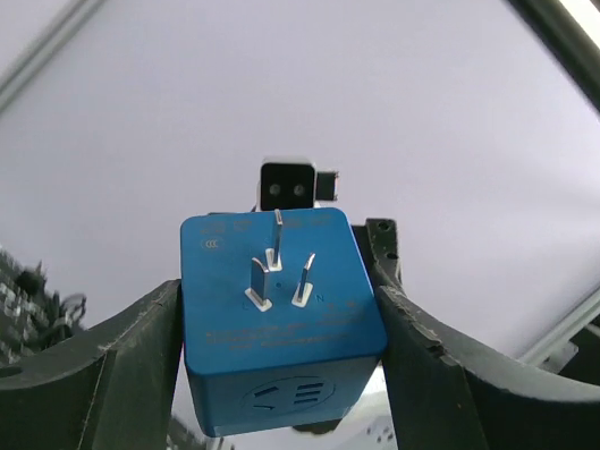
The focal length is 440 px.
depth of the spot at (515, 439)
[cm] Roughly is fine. 6
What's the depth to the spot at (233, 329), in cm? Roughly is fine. 13
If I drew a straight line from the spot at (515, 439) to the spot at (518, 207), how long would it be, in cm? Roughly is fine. 87
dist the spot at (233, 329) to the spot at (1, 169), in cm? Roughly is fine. 88
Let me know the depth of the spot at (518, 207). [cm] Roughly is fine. 84
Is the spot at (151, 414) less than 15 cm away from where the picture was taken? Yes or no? Yes.
